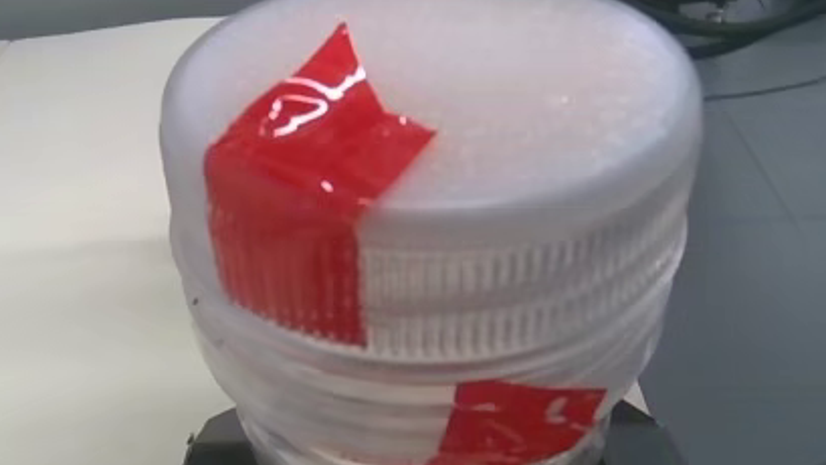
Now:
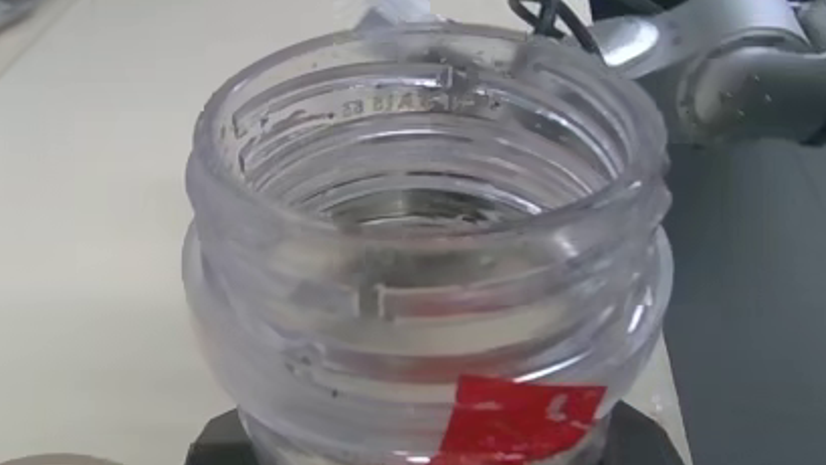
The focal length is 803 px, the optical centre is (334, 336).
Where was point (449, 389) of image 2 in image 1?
moved
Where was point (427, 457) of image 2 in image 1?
moved
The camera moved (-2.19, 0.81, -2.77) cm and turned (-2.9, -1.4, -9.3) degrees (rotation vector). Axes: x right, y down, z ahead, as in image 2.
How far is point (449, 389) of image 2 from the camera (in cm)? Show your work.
Match in image 1: it moved, so can't triangulate
Depth by eye ≈ 5.5 cm
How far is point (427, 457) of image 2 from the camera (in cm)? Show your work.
Match in image 1: it moved, so can't triangulate
Depth by eye ≈ 5.8 cm
